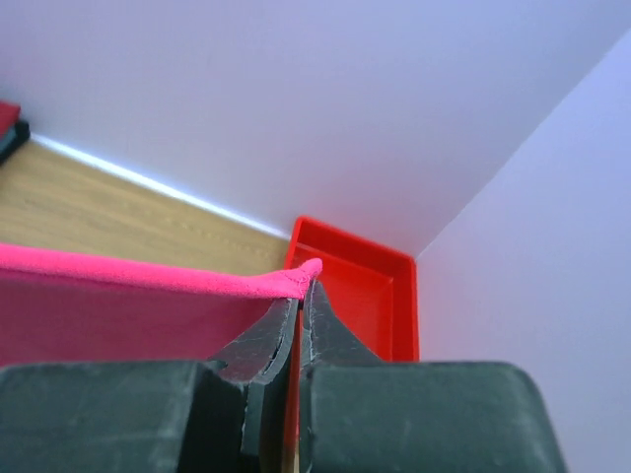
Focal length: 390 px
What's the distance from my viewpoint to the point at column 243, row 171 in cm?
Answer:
~79.0 cm
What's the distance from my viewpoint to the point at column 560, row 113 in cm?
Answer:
~60.6 cm
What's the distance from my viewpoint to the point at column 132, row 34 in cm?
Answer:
~61.0 cm
